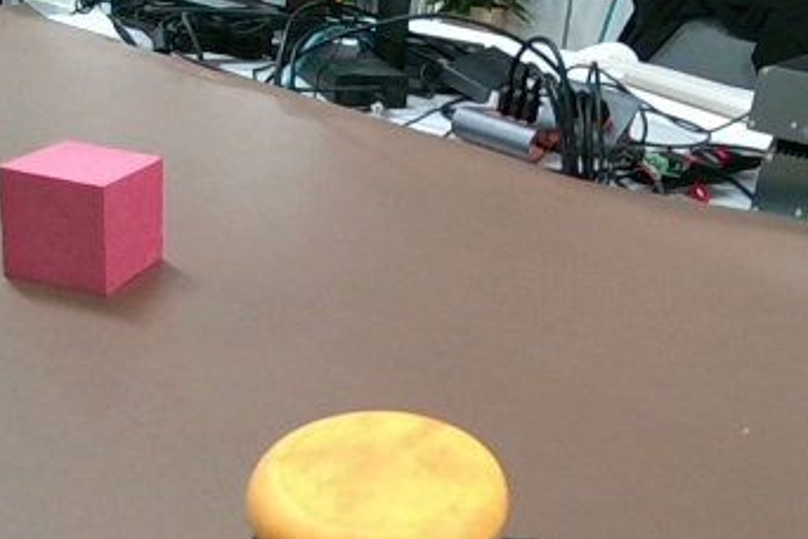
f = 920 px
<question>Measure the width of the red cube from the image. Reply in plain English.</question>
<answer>Around 0.079 m across.</answer>
